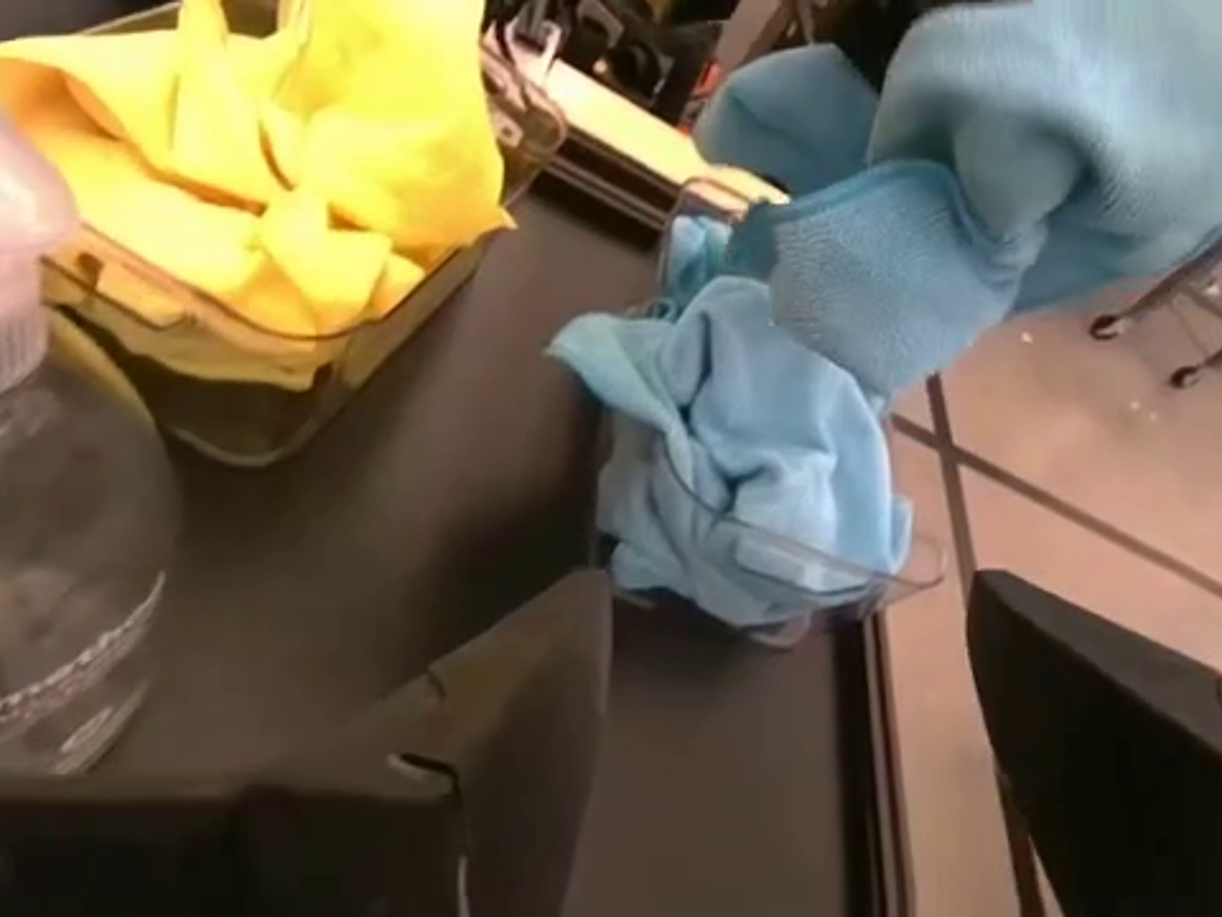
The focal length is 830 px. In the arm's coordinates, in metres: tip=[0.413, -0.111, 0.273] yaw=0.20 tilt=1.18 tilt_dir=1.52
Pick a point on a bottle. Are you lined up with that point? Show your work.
Bottle: pixel (31, 469)
Going straight down, the gripper lands: below the image
Gap right in the image ≈ -0.110 m
Gap up in the image ≈ 0.048 m
Image right, in the arm's axes = (cos(yaw), sin(yaw)) = (cos(0.20), sin(0.20)) = (0.980, 0.199)
Image up, in the arm's axes = (-sin(yaw), cos(yaw)) = (-0.199, 0.980)
Move = gap right · image right + gap up · image up = -0.110 · (0.980, 0.199) + 0.048 · (-0.199, 0.980) = (-0.117, 0.025) m
Target = tip + move = (0.413, -0.111) + (-0.117, 0.025) = (0.296, -0.086) m
Distance to move = √((-0.117)² + 0.025²) = 0.120 m
Lined up (within 0.02 m)? 0.120 ≥ 0.02, so no
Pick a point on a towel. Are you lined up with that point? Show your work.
Towel: pixel (754, 518)
Going straight down, the gripper lands: below the image
Gap right in the image ≈ 0.112 m
Gap up in the image ≈ 0.178 m
Image right, in the arm's axes = (cos(yaw), sin(yaw)) = (cos(0.20), sin(0.20)) = (0.980, 0.199)
Image up, in the arm's axes = (-sin(yaw), cos(yaw)) = (-0.199, 0.980)
Move = gap right · image right + gap up · image up = 0.112 · (0.980, 0.199) + 0.178 · (-0.199, 0.980) = (0.074, 0.197) m
Target = tip + move = (0.413, -0.111) + (0.074, 0.197) = (0.487, 0.086) m
Distance to move = √(0.074² + 0.197²) = 0.210 m
Lined up (within 0.02 m)? 0.210 ≥ 0.02, so no
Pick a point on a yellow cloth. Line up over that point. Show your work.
Yellow cloth: pixel (281, 161)
Going straight down, the gripper lands: below the image
Gap right in the image ≈ -0.121 m
Gap up in the image ≈ 0.242 m
Image right, in the arm's axes = (cos(yaw), sin(yaw)) = (cos(0.20), sin(0.20)) = (0.980, 0.199)
Image up, in the arm's axes = (-sin(yaw), cos(yaw)) = (-0.199, 0.980)
Move = gap right · image right + gap up · image up = -0.121 · (0.980, 0.199) + 0.242 · (-0.199, 0.980) = (-0.167, 0.213) m
Target = tip + move = (0.413, -0.111) + (-0.167, 0.213) = (0.246, 0.102) m
Distance to move = √((-0.167)² + 0.213²) = 0.271 m
Lined up before moving (within 0.02 m)? 0.271 ≥ 0.02, so no
